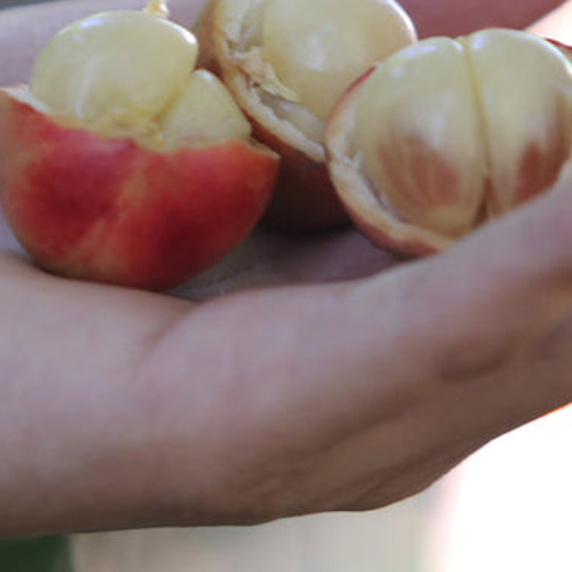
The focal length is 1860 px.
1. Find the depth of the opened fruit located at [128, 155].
19.9 centimeters
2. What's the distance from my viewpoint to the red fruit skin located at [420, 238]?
19.5 centimeters
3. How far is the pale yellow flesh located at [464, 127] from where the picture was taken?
19.2 centimeters
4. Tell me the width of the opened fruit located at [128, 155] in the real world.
3.0 centimeters
